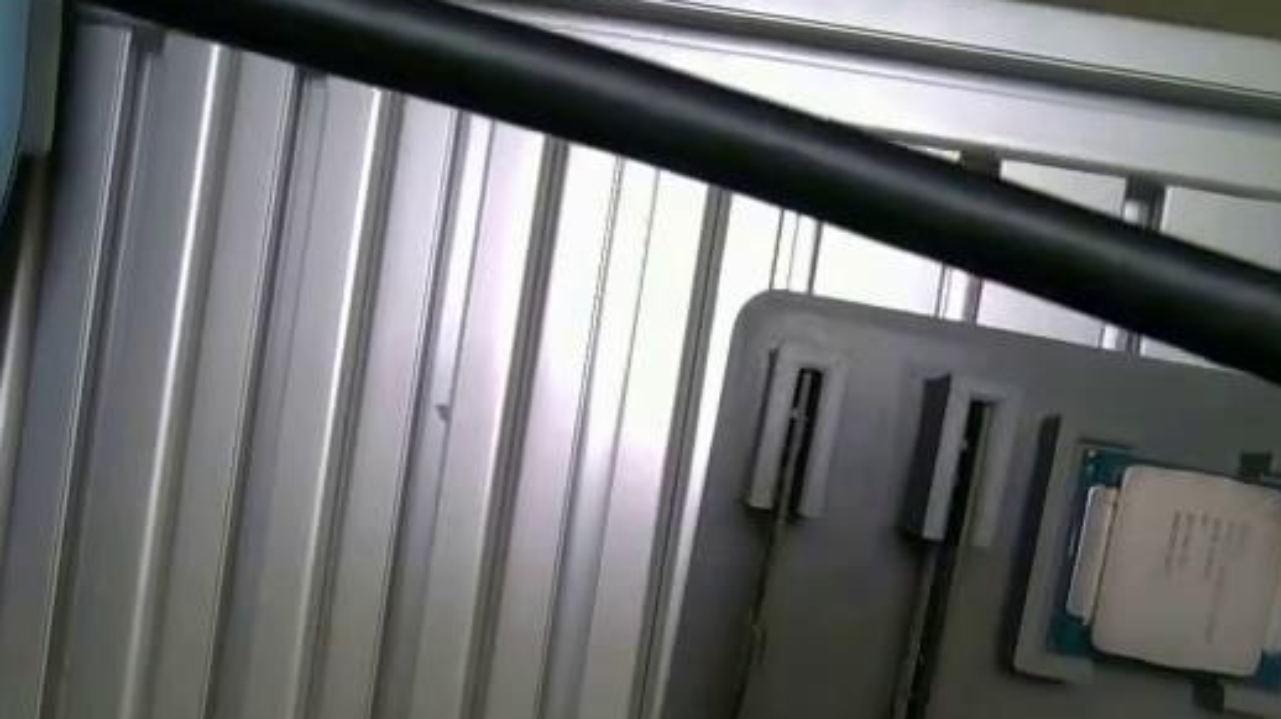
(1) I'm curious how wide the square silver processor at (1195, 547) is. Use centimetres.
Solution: 4.3 centimetres, roughly.
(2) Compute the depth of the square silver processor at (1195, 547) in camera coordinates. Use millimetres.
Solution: The depth is 210 millimetres.
